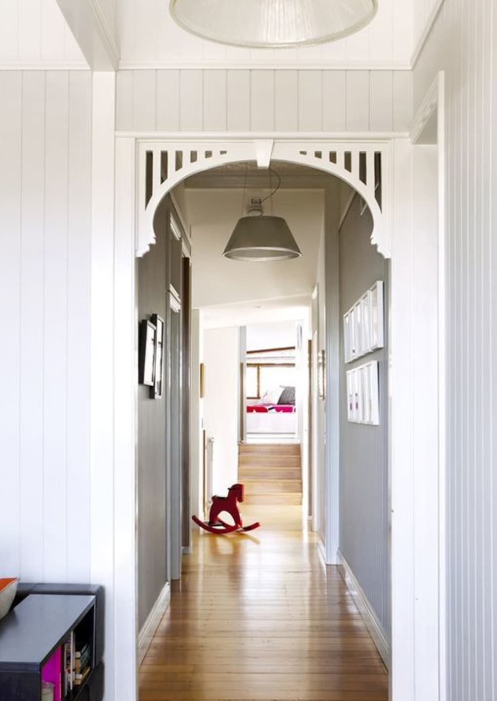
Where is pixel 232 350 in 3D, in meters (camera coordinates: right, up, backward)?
(-0.22, 0.00, -12.49)

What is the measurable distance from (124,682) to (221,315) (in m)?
6.82

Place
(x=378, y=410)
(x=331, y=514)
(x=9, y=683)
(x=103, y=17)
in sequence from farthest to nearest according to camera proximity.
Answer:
1. (x=331, y=514)
2. (x=378, y=410)
3. (x=103, y=17)
4. (x=9, y=683)

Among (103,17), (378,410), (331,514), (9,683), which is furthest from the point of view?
(331,514)

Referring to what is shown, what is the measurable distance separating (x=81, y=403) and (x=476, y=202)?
184 cm

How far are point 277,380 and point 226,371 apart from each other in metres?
8.59

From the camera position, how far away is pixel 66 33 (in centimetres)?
383

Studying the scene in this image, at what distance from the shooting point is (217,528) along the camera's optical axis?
29.3 ft

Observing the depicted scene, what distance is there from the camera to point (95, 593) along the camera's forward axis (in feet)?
11.8

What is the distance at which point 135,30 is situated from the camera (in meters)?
3.89

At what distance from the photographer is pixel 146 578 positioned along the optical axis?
485cm

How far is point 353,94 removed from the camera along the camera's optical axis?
3918 millimetres

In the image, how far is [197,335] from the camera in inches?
353

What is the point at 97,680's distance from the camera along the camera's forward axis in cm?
359

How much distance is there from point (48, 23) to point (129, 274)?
1118 millimetres

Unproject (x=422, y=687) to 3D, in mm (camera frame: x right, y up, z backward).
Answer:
(720, -1399, -3820)

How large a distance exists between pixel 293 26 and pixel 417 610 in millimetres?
2464

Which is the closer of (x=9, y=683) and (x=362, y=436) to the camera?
(x=9, y=683)

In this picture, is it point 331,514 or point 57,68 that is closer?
point 57,68

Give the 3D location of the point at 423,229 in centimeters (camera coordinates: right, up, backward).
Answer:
(74, 51, -390)

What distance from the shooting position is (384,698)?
3.99 meters

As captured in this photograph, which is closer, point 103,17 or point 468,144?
point 468,144

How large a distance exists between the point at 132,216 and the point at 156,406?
173 cm
